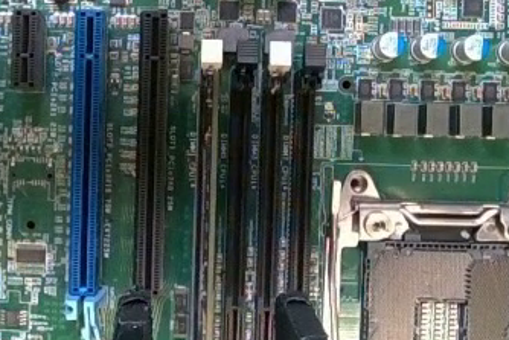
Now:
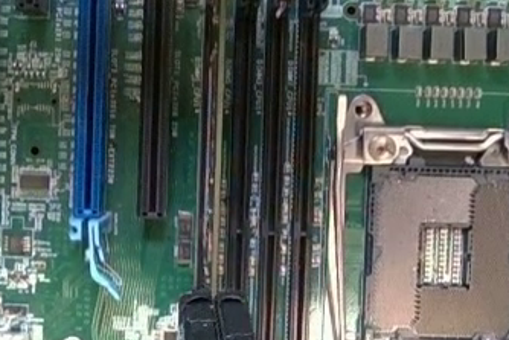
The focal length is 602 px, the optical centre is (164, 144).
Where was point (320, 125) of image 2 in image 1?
[316, 200]
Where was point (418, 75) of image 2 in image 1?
[413, 149]
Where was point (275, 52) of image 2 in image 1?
[270, 129]
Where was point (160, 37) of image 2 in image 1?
[155, 113]
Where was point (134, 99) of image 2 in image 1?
[130, 174]
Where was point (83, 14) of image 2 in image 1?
[78, 90]
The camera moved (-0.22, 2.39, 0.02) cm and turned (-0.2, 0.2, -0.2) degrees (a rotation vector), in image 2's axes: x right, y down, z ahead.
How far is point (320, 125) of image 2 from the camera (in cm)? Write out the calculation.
In image 1: (316, 200)
Lens distortion: small
Corrected for the turn = (316, 200) rotated by (0.2, -0.2, 0.2) degrees = (314, 198)
Shift in y = 198 - 125 = 73 px
Pixels from centre = 198 - 144 = 54 px
Depth = (focal length × move down - pixels from centre × move ahead) / shift = (602 × 2.39 - 54 × 0.02) / 73 = (1438.78 - 1.08) / 73 = 1437.7 / 73 = 19.7 cm
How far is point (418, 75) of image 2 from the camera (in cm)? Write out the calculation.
In image 1: (413, 149)
Lens distortion: small
Corrected for the turn = (413, 149) rotated by (0.2, -0.2, 0.2) degrees = (411, 148)
Shift in y = 148 - 75 = 73 px
Pixels from centre = 148 - 144 = 4 px
Depth = (focal length × move down - pixels from centre × move ahead) / shift = (602 × 2.39 - 4 × 0.02) / 73 = (1438.78 - 0.08) / 73 = 1438.7 / 73 = 19.7 cm
